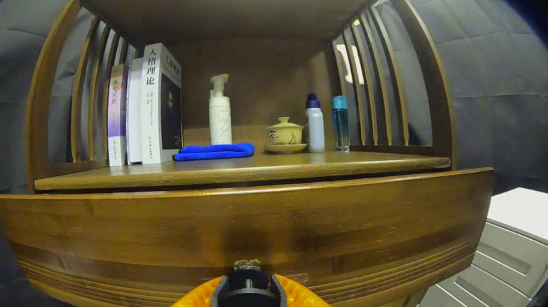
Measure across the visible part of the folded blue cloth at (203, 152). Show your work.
Physical size ≈ 14.4 cm
Opposite edges: (175, 154), (255, 149)
Size in the image = sqrt((255 - 175)^2 + (154 - 149)^2) = 80 px
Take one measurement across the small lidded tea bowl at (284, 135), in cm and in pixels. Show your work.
Physical size ≈ 6.8 cm
Opposite edges: (268, 135), (302, 135)
Size in the image = 302 - 268 = 34 px
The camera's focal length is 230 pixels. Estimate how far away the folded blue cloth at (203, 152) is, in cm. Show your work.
Distance = focal length * physical size / size in the image = 230 * 14.4 / 80 = 41.4 cm
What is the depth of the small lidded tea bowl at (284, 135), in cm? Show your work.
Distance = focal length * physical size / size in the image = 230 * 6.8 / 34 = 46.0 cm
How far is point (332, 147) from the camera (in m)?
0.513
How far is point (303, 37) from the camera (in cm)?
48.0
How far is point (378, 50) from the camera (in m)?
0.309
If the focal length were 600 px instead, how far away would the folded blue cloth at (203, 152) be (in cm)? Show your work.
Distance = focal length * physical size / size in the image = 600 * 14.4 / 80 = 108.0 cm
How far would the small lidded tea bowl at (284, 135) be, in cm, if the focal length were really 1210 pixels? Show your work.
Distance = focal length * physical size / size in the image = 1210 * 6.8 / 34 = 242.0 cm
